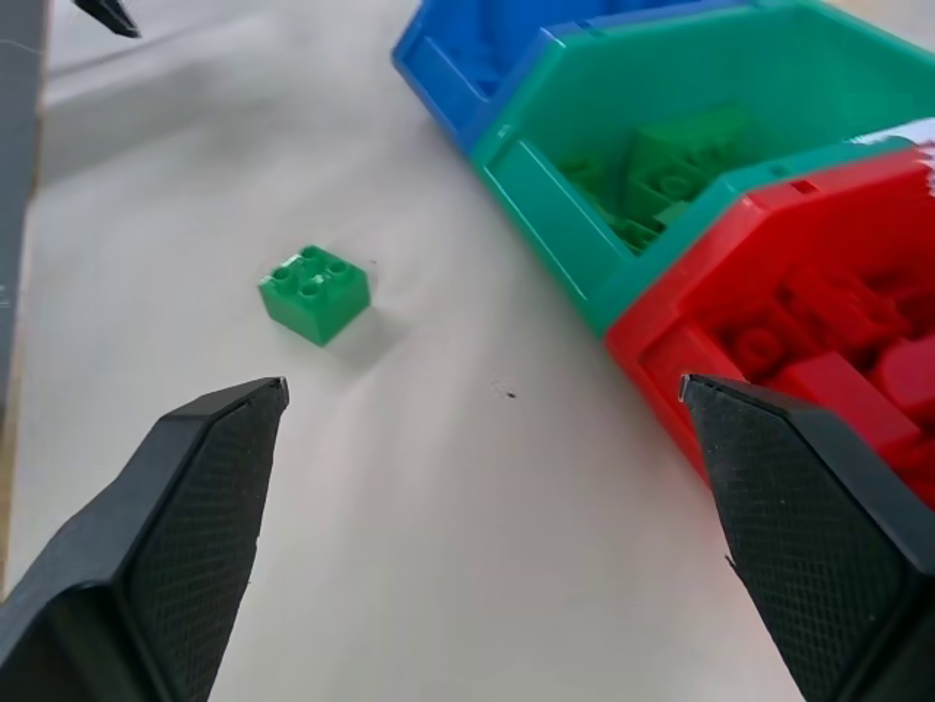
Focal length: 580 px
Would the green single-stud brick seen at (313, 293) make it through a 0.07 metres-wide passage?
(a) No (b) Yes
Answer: b
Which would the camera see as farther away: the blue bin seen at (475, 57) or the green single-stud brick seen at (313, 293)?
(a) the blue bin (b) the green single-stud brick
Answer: a
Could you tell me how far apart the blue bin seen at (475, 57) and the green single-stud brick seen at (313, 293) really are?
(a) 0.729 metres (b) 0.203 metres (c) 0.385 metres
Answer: b
